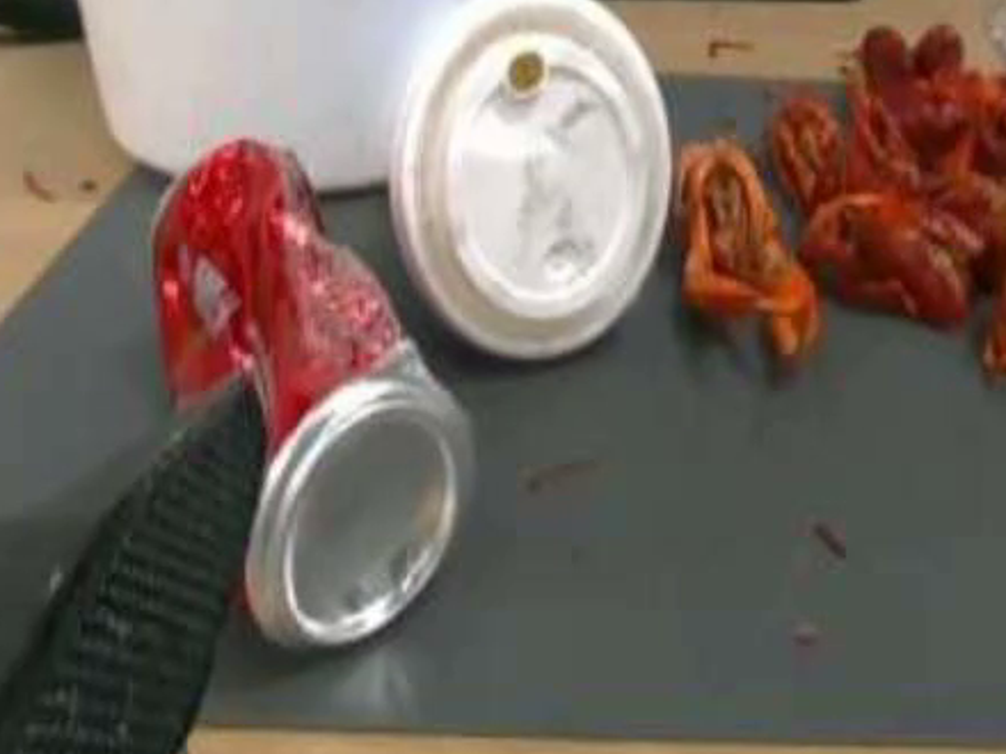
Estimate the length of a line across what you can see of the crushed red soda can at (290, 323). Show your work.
Actual span: about 12.5 cm
Edges: (228, 143), (394, 618)
Span in the image = sqrt((394 - 228)^2 + (618 - 143)^2) = 503 px
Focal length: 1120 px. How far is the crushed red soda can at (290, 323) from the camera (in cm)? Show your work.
Distance = focal length * actual span / span in the image = 1120 * 12.5 / 503 = 27.8 cm
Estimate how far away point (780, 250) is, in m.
0.41
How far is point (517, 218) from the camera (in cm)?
34.3
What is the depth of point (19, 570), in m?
0.09
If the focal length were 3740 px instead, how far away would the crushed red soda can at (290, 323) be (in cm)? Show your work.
Distance = focal length * actual span / span in the image = 3740 * 12.5 / 503 = 92.9 cm
